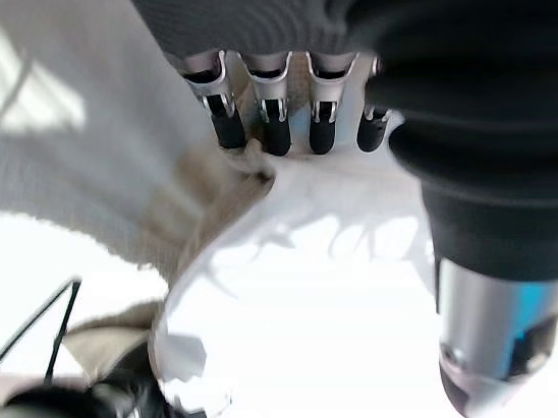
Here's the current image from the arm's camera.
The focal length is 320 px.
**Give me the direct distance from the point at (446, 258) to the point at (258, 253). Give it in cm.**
10.9 centimetres

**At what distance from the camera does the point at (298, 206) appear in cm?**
16.4 centimetres

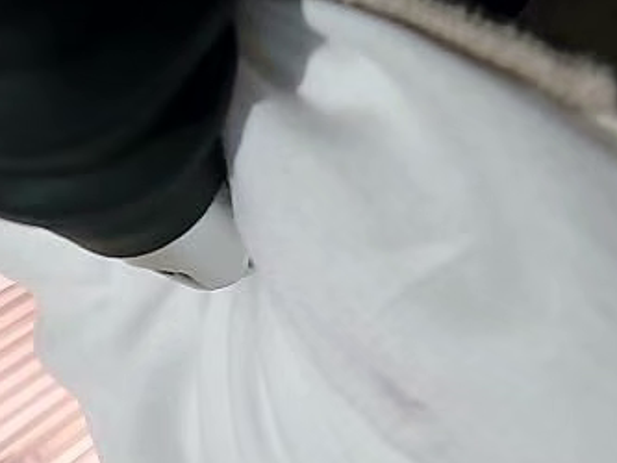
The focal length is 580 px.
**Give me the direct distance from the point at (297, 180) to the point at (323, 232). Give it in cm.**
0.7 centimetres

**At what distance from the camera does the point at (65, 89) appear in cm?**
7.1 centimetres

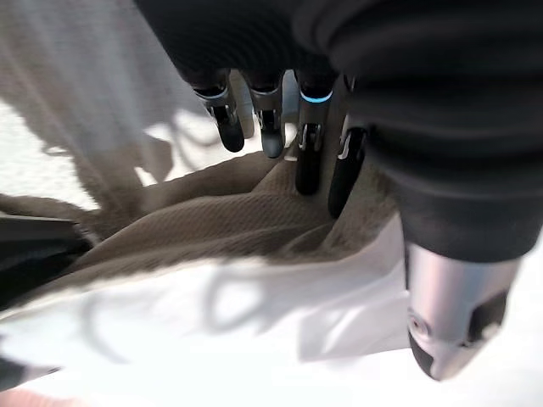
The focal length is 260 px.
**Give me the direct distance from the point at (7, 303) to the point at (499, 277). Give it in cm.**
19.5 centimetres

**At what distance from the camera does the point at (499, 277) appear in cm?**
6.4 centimetres

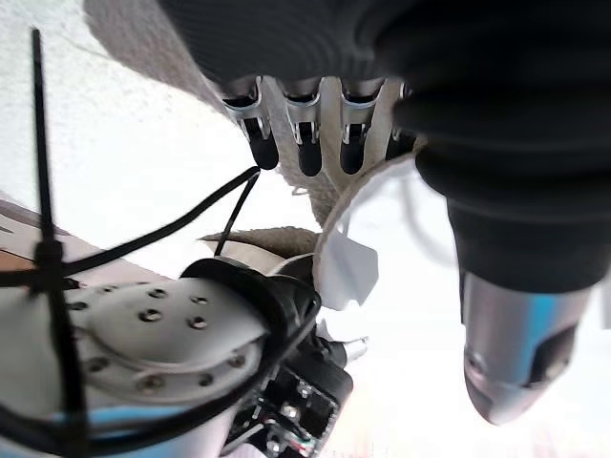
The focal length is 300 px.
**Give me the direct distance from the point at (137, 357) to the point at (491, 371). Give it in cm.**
8.2 centimetres

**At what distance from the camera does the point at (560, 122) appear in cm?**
4.2 centimetres

